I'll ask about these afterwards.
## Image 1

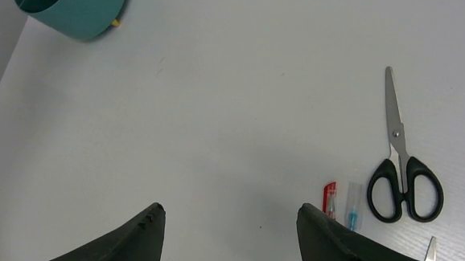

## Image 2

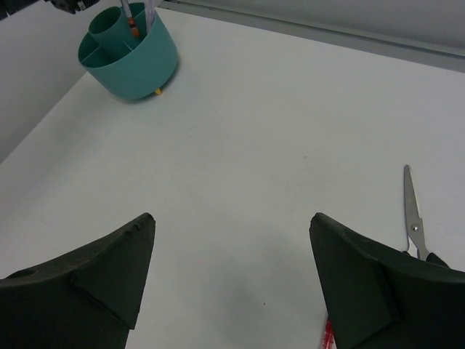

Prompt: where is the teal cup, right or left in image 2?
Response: left

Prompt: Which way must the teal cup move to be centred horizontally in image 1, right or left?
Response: right

